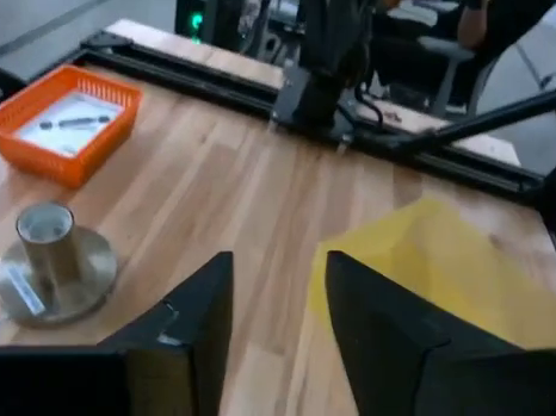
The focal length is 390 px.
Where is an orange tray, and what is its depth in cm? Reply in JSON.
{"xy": [1, 123], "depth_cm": 41.0}
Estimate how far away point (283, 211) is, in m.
0.467
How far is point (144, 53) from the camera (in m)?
0.639
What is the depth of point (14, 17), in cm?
249.9
